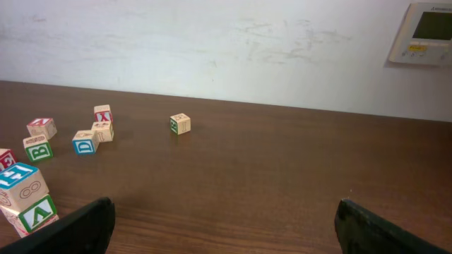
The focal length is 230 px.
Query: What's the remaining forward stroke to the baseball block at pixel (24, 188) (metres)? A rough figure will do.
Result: Looks like 0.10 metres.
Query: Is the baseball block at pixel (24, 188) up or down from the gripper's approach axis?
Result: Move down.
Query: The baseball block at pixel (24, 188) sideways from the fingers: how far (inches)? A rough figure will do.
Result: 7 inches left, more or less.
